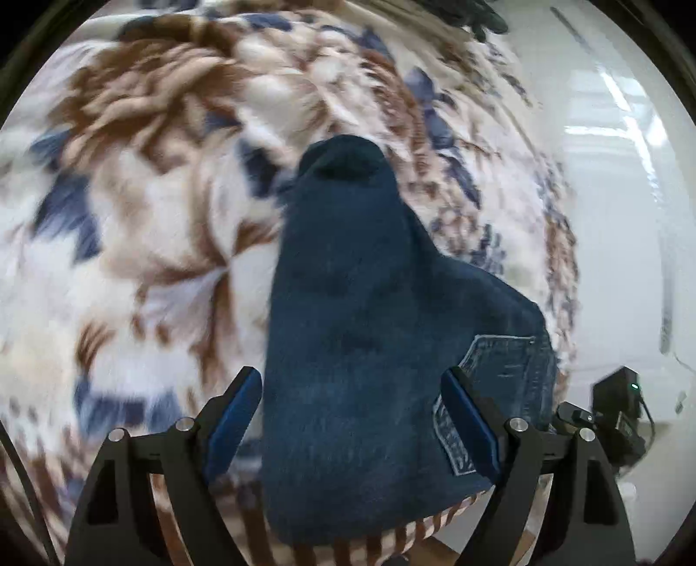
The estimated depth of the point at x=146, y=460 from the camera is 5.4 centimetres.
